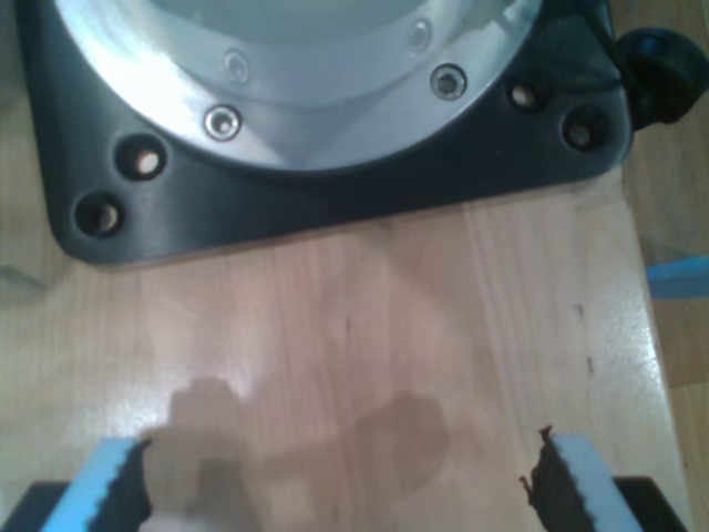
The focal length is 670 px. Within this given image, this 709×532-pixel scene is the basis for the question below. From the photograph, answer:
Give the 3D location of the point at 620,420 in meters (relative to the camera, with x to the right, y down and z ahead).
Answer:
(0.068, 0.038, 0.175)

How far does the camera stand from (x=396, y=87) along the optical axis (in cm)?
12.7

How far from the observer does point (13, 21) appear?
17.4cm

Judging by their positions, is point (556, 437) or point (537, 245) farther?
point (537, 245)

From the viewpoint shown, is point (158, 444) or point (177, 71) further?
point (158, 444)

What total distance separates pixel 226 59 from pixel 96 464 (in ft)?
0.23

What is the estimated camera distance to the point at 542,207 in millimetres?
176

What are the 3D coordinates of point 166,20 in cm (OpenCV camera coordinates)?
(-3.0, -3.9, 10.6)

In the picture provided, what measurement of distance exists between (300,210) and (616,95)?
3.38 inches

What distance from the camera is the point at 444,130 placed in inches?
6.14

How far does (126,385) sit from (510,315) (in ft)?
0.33

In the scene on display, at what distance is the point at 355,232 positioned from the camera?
174 mm

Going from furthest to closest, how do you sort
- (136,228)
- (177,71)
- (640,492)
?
(136,228), (177,71), (640,492)

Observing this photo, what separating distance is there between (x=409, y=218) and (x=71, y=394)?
0.315 feet

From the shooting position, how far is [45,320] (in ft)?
0.56

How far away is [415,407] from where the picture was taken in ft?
0.57

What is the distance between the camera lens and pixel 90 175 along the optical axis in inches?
6.63

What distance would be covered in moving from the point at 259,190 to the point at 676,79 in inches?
4.26

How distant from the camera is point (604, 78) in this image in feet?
0.57

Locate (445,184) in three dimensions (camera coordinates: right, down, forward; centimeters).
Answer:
(2.2, -2.1, 16.3)

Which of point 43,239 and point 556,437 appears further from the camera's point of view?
point 43,239

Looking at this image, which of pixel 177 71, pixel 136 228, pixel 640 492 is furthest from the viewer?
pixel 136 228

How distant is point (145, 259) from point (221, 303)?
0.02 m
